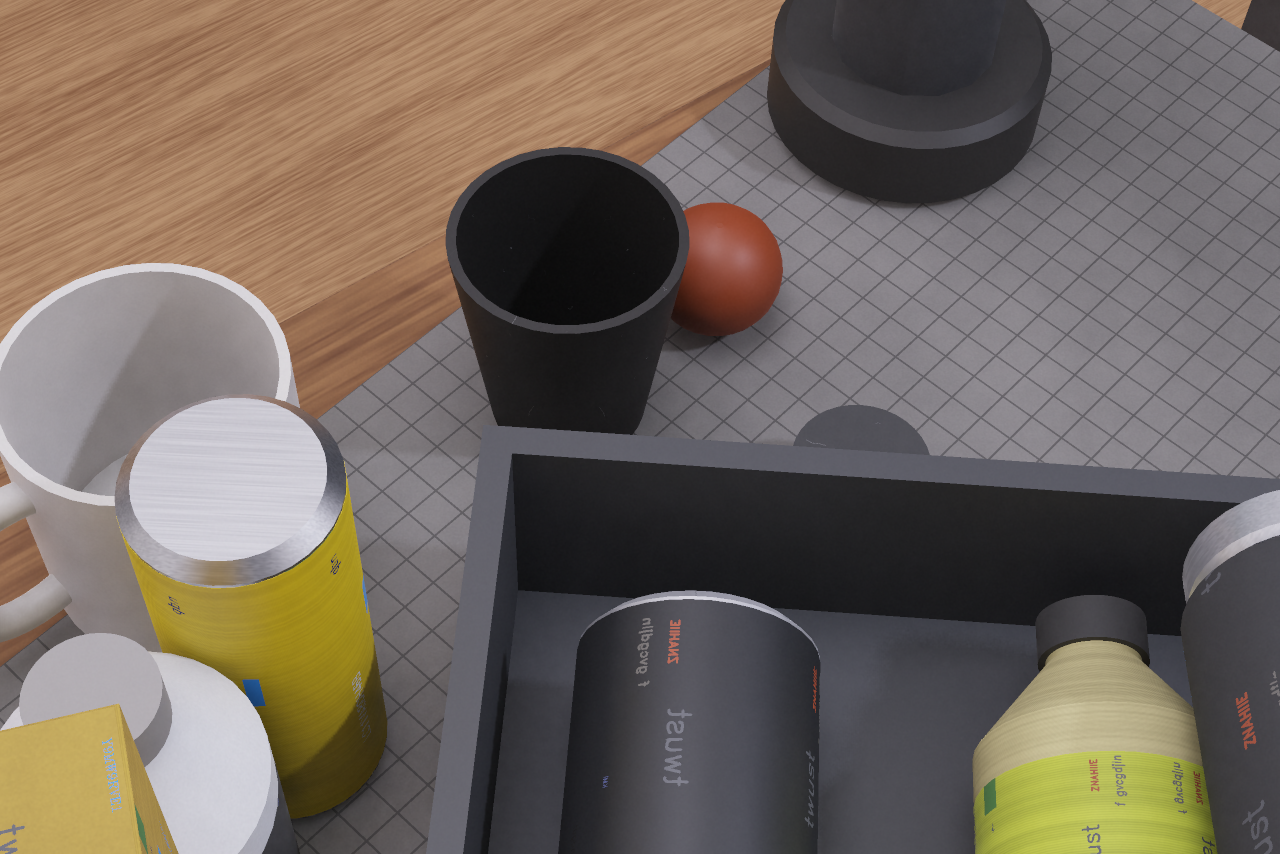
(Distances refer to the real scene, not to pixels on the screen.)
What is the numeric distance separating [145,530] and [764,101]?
0.34m

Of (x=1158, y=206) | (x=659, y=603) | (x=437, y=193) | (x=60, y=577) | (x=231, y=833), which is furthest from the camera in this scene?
(x=437, y=193)

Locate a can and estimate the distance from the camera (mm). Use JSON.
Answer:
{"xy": [262, 580], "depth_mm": 455}

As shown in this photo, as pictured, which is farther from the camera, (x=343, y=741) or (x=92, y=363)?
(x=92, y=363)

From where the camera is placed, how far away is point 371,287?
67.2 centimetres

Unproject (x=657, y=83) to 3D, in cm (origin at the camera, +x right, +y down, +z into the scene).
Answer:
(1.7, -32.7, 193.2)

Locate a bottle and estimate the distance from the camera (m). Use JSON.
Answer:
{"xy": [1092, 747], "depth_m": 0.504}

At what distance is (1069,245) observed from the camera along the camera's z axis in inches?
27.09

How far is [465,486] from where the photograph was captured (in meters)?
0.63

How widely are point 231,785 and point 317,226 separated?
4.597 ft

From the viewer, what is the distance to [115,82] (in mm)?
1914

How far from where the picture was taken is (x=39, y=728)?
1.141 feet

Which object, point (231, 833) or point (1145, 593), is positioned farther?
point (1145, 593)

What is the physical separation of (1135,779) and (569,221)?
239mm

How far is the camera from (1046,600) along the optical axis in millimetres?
587

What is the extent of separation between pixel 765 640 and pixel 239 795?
0.467 feet

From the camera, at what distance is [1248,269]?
0.68 m

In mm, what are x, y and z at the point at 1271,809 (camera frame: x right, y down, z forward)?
(139, 84, 447)

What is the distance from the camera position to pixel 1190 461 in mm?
638
